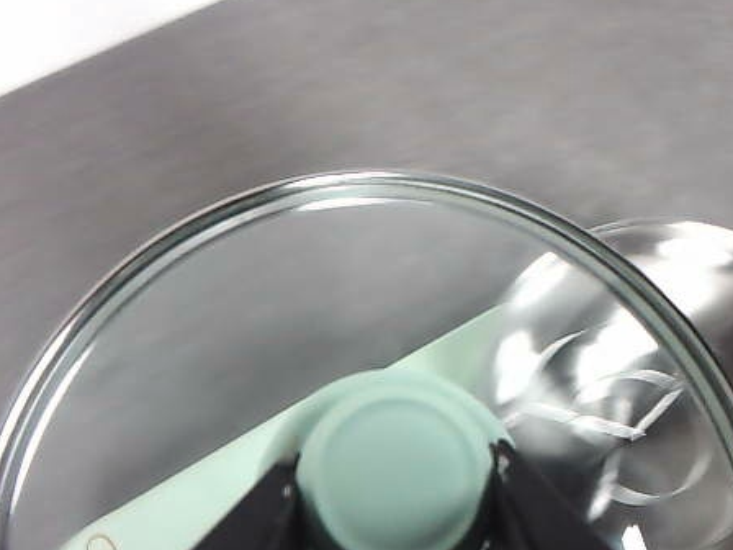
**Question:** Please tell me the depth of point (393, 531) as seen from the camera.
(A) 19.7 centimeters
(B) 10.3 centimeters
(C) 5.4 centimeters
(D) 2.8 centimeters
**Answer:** B

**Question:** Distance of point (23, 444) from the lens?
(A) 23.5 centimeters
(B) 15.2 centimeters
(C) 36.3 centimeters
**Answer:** B

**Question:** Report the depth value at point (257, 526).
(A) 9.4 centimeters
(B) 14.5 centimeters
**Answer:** A

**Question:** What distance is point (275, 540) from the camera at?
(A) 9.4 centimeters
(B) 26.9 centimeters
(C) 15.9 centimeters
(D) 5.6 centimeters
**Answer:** A

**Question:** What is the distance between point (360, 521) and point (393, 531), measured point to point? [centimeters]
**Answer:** 0.5 centimeters

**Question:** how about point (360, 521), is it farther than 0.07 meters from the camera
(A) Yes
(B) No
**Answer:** A

